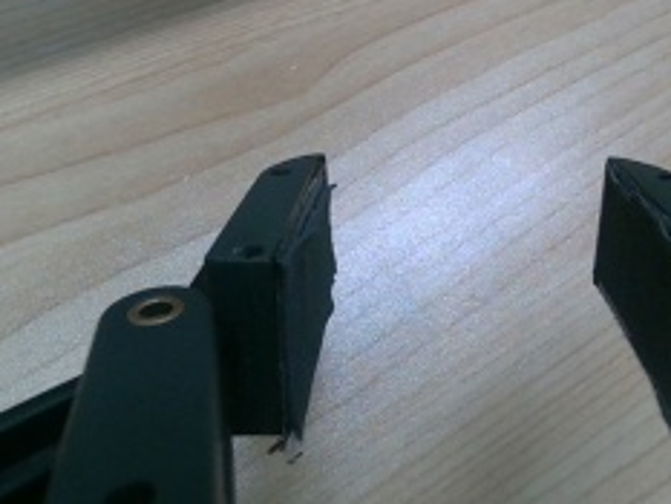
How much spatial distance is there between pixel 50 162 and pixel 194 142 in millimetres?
29

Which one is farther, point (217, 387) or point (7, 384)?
point (7, 384)

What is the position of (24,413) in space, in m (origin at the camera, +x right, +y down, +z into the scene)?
(-0.034, 0.018, 0.075)

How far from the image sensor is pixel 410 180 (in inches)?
5.70

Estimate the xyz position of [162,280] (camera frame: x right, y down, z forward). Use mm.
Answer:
(-33, 5, 130)

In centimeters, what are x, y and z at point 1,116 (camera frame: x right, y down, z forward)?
(-7.0, -2.9, 14.2)

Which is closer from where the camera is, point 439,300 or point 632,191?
point 632,191

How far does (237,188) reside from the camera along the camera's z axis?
14.0cm

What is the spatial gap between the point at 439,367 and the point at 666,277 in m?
0.057

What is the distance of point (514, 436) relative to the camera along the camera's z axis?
12.2 cm

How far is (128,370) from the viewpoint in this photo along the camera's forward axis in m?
0.069

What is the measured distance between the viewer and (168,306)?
7.9 centimetres

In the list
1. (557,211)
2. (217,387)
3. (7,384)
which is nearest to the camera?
(217,387)

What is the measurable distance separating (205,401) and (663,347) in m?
0.060

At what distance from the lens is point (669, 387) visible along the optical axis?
0.264ft

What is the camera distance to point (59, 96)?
146mm

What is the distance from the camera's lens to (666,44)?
0.172 metres

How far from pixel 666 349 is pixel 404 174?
0.077 m

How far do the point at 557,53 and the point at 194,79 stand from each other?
97mm

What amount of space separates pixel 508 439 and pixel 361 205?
0.058 m

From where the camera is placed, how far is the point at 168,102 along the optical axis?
148mm

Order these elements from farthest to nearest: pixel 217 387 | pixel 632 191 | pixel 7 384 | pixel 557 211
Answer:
pixel 557 211 → pixel 7 384 → pixel 632 191 → pixel 217 387

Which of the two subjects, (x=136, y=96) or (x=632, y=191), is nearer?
(x=632, y=191)
